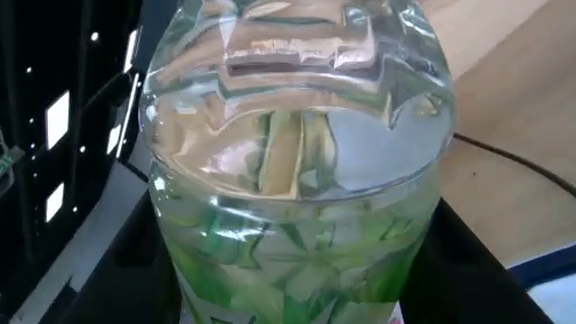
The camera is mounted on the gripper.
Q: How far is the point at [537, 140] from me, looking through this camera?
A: 34.8 cm
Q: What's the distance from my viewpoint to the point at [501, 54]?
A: 46.5 cm
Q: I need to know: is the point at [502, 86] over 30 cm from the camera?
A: yes
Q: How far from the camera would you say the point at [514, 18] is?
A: 44.4 cm
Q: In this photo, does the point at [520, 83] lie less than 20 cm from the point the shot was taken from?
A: no
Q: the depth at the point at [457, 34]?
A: 46.9 cm
